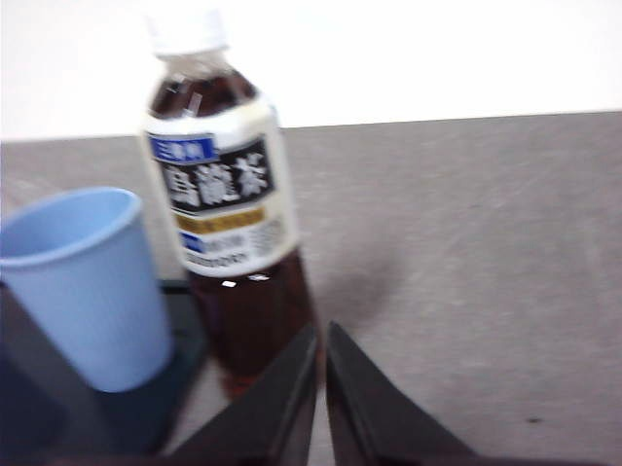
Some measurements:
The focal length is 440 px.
**Question:** What's the depth to the point at [88, 268]? Answer in a sentence.
**Answer:** That's 9 in.

**Question:** Estimate how far the point at [411, 368] lies from the point at [522, 22] in the physical scene. Tell me briefly.
**Answer:** About 20 in.

**Question:** Check whether the distance from the camera to the point at [457, 358] exceeds 5 in. Return a boolean.
**Answer:** true

**Question:** From the camera's point of view, is the point at [545, 349] more than 30 in away? Return a boolean.
**Answer:** false

**Question:** whats closer to the camera the point at [411, 368] or the point at [570, 443]
Answer in a sentence.
**Answer:** The point at [570, 443] is closer.

**Question:** Using depth, how far is the point at [457, 358] from the point at [545, 349]? Tell me briefly.
**Answer:** Around 2 in, point to point.

